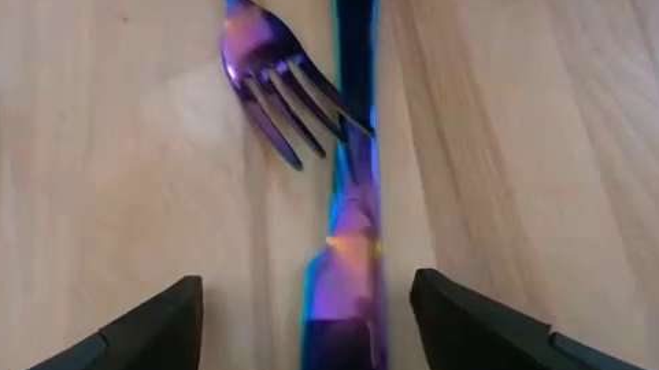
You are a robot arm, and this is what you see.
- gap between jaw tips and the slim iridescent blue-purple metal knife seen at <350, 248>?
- 1.6 centimeters
